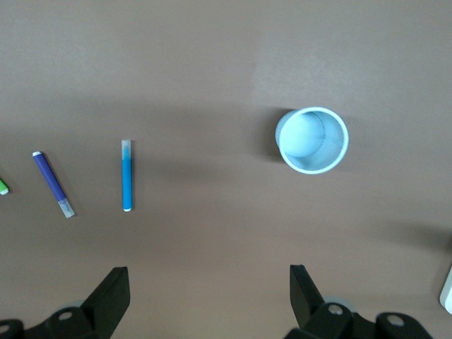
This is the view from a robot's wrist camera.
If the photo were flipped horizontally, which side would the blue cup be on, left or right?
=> left
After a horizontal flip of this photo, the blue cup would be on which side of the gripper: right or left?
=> left
